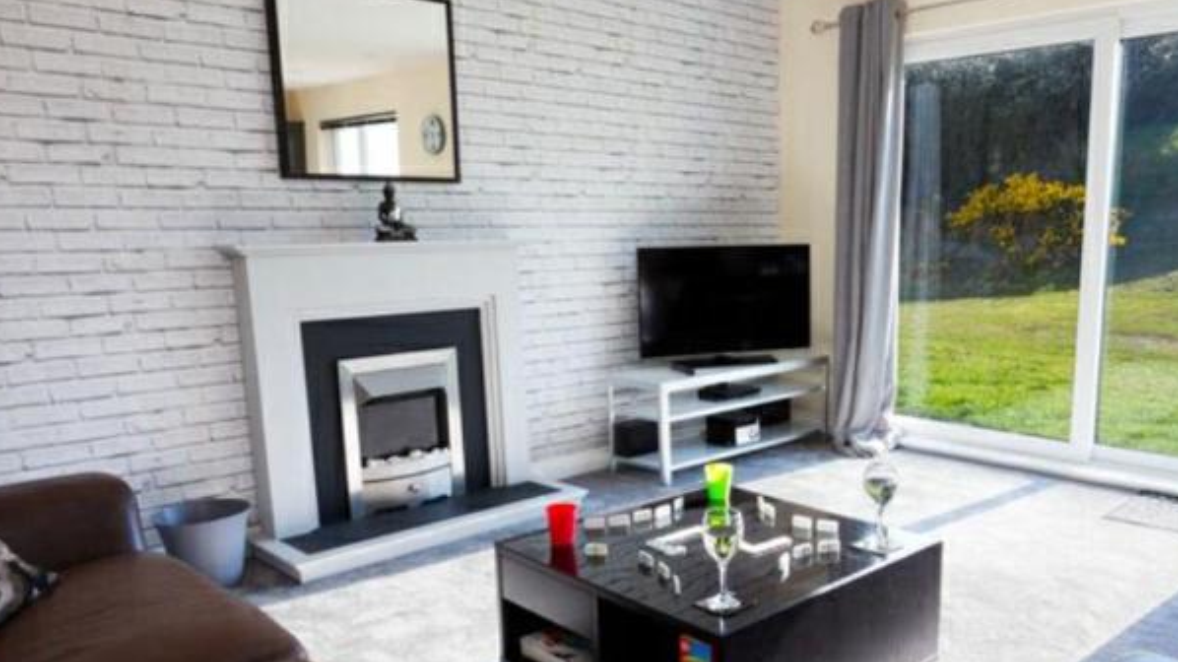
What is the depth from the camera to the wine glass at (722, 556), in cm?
214.3
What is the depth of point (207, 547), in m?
3.242
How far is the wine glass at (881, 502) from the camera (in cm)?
245.7
